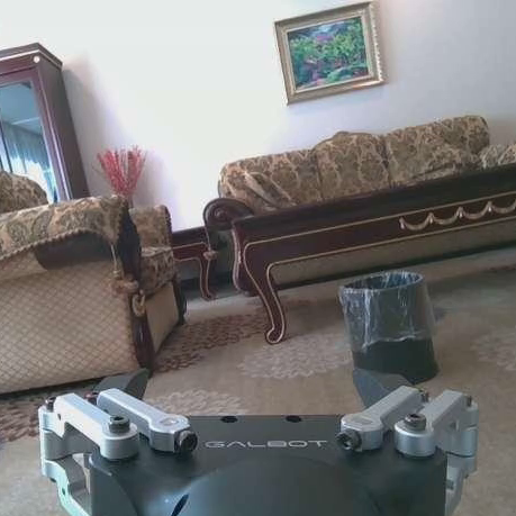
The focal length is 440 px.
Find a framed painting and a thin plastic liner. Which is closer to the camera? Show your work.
Framed painting: pixel (328, 47), depth ≈ 353.0 cm
Thin plastic liner: pixel (386, 306), depth ≈ 110.8 cm
Compare the depths: 110.8 < 353.0
Answer: thin plastic liner
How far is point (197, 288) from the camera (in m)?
3.681
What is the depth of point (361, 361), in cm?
118.8
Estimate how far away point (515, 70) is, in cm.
347.5
